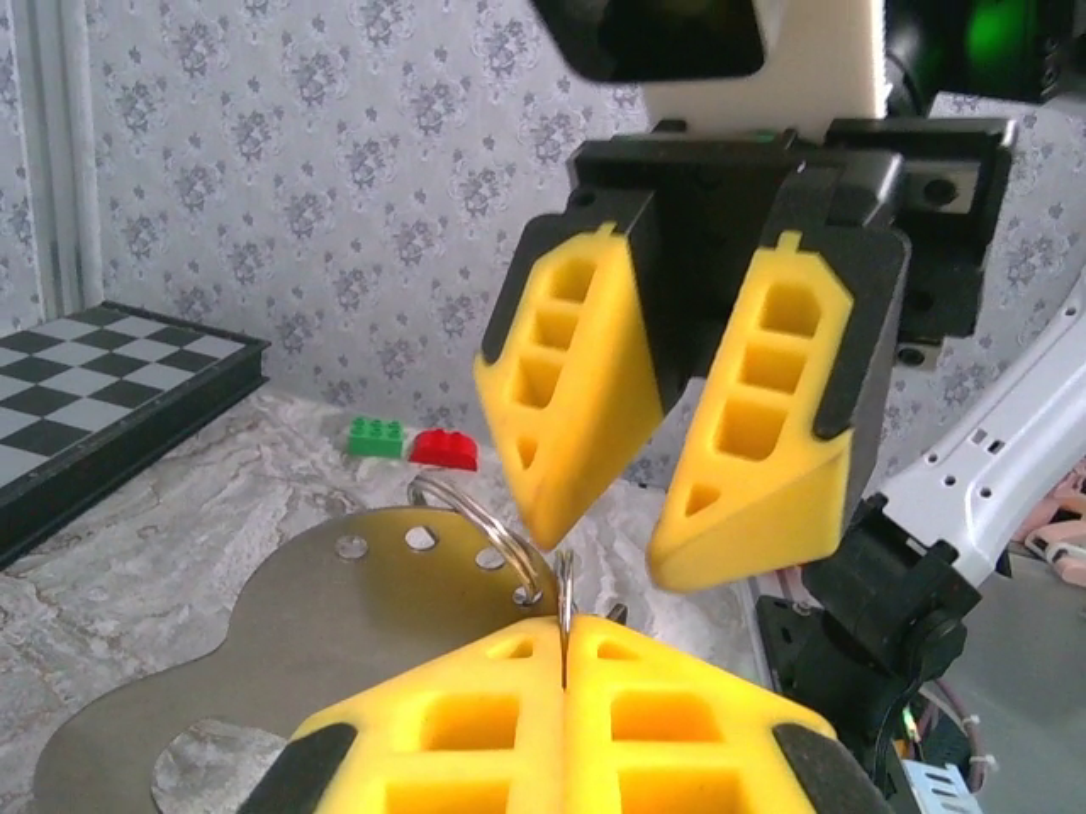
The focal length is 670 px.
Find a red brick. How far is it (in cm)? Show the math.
Position in the image: (445, 448)
Opposite edges: (414, 444), (476, 453)
Size in the image = sqrt((476 - 414)**2 + (453 - 444)**2) = 63 px
Physical size ~ 5.7 cm
Distance = focal length * physical size / size in the image = 670 * 5.7 / 63 = 60.6 cm
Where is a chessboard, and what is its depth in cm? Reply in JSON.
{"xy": [85, 390], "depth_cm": 51.7}
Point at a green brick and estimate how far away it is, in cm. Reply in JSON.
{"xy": [379, 438], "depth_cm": 60.3}
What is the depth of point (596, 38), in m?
0.127
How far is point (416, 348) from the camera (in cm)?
72.3
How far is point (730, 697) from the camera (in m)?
0.068
